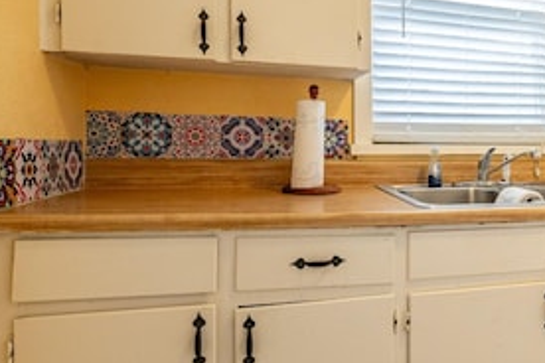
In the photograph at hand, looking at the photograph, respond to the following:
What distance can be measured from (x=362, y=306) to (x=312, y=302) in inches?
4.9

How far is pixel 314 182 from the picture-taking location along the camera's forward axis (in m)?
1.68

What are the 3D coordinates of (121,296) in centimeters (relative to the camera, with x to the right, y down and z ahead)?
(-31, 25, 125)

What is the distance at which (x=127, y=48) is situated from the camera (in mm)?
1558

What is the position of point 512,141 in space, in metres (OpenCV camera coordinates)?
(1.06, -0.18, 2.02)

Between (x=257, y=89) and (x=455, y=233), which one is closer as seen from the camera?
(x=455, y=233)

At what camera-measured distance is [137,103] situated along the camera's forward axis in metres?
1.90

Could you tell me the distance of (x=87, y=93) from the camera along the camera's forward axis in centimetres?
191

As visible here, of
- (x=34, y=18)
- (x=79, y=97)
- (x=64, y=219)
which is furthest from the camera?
(x=79, y=97)

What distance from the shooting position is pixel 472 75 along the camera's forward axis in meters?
2.02

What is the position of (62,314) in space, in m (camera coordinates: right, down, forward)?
(-0.43, 0.29, 1.26)

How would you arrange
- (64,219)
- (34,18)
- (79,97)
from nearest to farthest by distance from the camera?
(64,219) < (34,18) < (79,97)

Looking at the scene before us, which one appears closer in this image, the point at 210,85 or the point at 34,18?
the point at 34,18

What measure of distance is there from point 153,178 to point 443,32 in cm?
127

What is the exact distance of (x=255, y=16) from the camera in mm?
1560

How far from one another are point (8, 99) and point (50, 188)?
1.01 feet

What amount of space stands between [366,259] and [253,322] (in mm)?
304

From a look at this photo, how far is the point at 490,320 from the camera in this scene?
4.19ft

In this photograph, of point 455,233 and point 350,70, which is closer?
point 455,233

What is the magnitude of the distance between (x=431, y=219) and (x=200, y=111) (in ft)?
3.30

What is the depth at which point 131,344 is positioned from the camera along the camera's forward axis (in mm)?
1263

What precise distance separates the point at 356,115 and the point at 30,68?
3.45ft

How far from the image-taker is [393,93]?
6.52 ft
